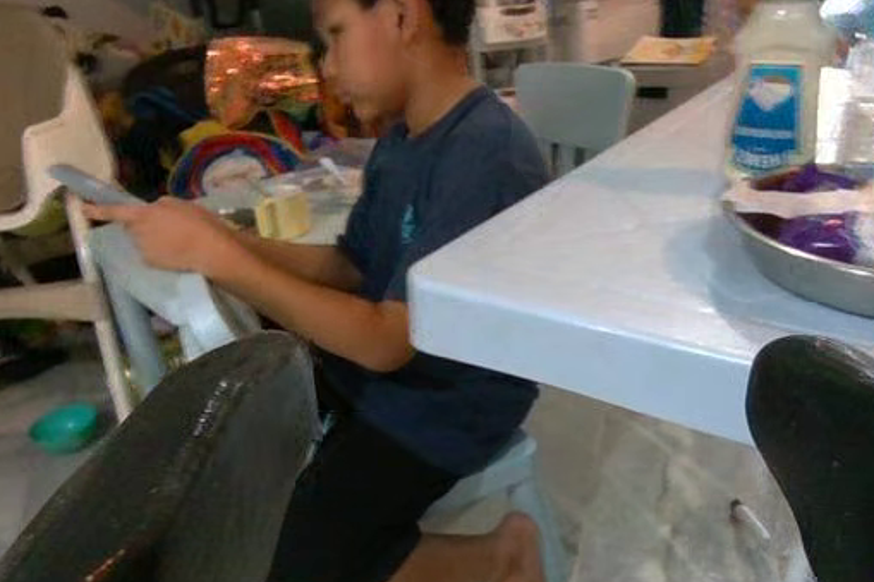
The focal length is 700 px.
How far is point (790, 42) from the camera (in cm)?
41.1
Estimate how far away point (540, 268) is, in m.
0.390
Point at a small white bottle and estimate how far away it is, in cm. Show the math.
Position in the image: (783, 47)
Endpoints: (737, 63), (820, 68)
Size in the image = sqrt((820 - 737)**2 + (68 - 63)**2) = 83 px
Actual size ~ 4.8 cm
Distance from the camera = focal length * actual size / size in the image = 700 * 4.8 / 83 = 40.5 cm
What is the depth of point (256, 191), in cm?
139.9
